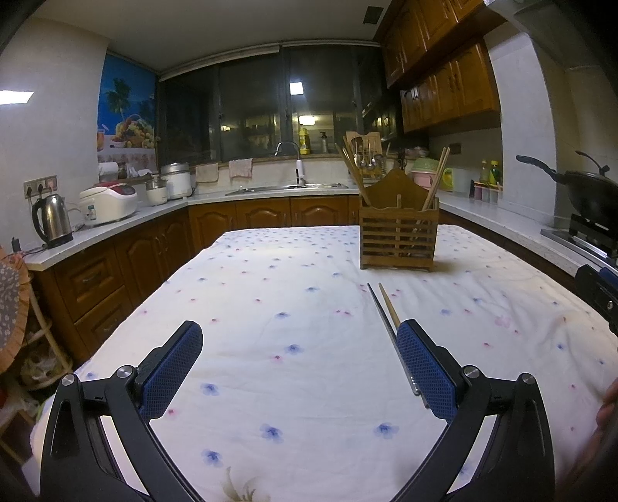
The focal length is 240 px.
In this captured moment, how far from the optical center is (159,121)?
6.079 ft

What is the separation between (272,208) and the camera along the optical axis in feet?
4.705

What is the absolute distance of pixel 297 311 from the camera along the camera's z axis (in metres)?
0.310

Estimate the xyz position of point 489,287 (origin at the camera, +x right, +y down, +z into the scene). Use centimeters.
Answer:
(32.2, 5.7, 30.2)

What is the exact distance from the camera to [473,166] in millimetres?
1197

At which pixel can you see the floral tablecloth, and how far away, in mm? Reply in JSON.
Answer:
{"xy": [278, 309], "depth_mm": 317}

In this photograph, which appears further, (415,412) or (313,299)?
(313,299)

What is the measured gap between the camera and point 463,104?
0.826 m

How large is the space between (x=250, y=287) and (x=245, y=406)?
0.737ft

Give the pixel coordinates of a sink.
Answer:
(289, 187)

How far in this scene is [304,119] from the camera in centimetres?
186.2

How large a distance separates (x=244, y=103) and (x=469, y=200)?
1.971 meters

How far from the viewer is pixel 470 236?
1.822 ft

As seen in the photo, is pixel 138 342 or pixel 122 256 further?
pixel 122 256

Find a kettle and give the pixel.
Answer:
(52, 220)

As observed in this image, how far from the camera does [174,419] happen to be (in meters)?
0.146

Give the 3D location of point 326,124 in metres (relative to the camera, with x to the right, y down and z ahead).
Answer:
(0.247, -1.128, 1.861)

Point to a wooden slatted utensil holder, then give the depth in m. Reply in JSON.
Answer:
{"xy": [398, 239], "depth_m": 0.392}

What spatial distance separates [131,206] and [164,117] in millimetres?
1521

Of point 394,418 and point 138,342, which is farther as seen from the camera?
point 138,342

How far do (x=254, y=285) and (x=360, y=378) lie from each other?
24.0 centimetres
